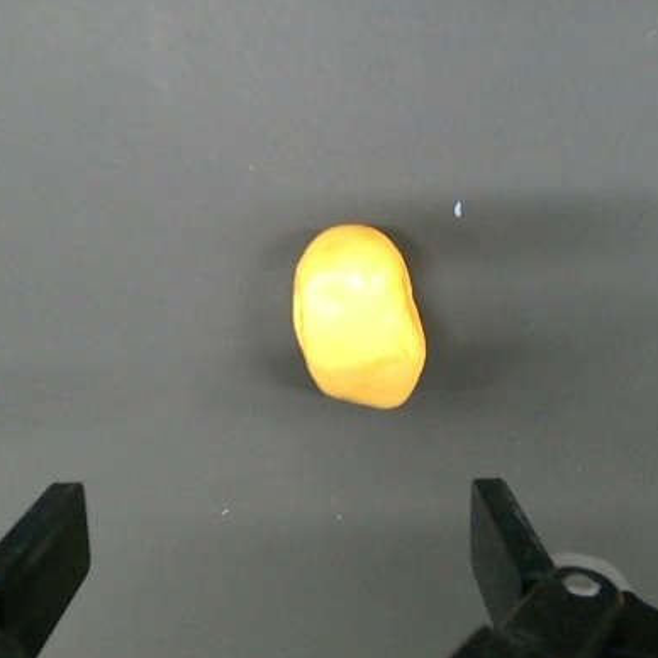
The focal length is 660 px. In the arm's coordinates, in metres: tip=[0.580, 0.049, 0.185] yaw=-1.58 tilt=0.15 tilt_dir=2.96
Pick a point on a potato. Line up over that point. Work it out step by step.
Potato: at (358, 316)
Going straight down, the gripper lands at: (307, 340)
Error right in the picture ≈ 0.024 m
Error up in the picture ≈ 0.012 m
Picture right, in the arm's axes = (cos(yaw), sin(yaw)) = (cos(-1.58), sin(-1.58)) = (-0.009, -1.000)
Picture up, in the arm's axes = (-sin(yaw), cos(yaw)) = (1.000, -0.009)
Move = error right · picture right + error up · picture up = 0.024 · (-0.009, -1.000) + 0.012 · (1.000, -0.009) = (0.012, -0.024) m
New position = tip + move = (0.580, 0.049) + (0.012, -0.024) = (0.592, 0.025) m
Length of the move = √(0.012² + (-0.024)²) = 0.027 m
Lined up before the move (within 0.02 m)? 0.027 ≥ 0.02, so no
